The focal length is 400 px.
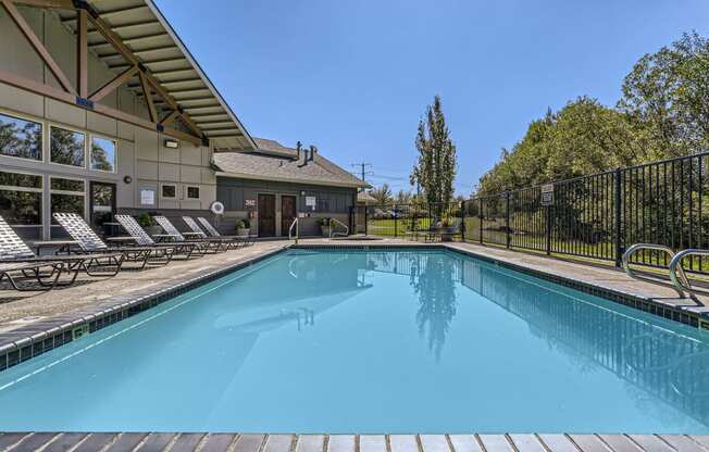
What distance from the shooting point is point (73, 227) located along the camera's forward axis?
6754 millimetres

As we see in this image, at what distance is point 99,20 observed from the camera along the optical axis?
7.90m

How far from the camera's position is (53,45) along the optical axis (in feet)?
28.0

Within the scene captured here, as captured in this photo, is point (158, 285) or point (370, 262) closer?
point (158, 285)

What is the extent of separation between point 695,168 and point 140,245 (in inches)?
429

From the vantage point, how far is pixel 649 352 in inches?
134

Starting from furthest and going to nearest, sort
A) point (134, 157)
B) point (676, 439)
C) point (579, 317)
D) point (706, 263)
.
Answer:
point (134, 157) → point (706, 263) → point (579, 317) → point (676, 439)

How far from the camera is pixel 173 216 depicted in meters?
11.8

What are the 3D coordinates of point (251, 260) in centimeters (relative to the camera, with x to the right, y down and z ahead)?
(-207, 69, 811)

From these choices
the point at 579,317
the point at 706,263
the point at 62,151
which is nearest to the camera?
the point at 579,317

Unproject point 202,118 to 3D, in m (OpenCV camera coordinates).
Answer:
(-4.41, -3.11, 11.68)

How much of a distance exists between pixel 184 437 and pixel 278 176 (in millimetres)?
13679

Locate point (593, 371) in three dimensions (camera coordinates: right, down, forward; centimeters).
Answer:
(182, 111, 306)

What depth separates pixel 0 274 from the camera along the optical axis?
424 cm

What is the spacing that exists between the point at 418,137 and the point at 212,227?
53.8ft

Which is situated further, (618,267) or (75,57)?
(75,57)

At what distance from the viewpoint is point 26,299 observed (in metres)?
4.20

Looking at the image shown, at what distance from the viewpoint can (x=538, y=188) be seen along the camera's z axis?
9.01 m

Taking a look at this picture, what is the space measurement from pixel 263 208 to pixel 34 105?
7.84m

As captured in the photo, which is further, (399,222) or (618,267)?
(399,222)

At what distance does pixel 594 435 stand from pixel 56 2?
373 inches

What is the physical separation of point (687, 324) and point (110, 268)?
25.9 feet

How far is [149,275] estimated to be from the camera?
19.6 ft
